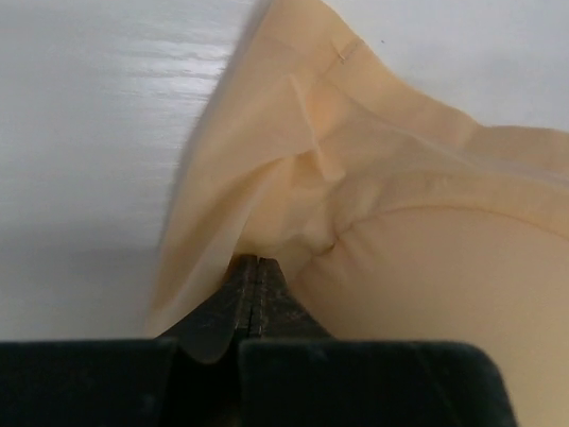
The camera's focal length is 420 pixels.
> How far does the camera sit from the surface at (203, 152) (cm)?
12.6 centimeters
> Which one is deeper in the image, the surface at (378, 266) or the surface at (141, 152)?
the surface at (378, 266)
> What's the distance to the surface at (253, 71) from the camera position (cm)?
12.7 centimeters
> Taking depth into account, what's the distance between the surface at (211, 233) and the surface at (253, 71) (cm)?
5.2 centimeters
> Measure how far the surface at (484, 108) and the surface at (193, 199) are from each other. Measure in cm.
13.6 centimeters
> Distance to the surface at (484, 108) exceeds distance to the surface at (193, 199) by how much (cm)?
5.7 centimeters
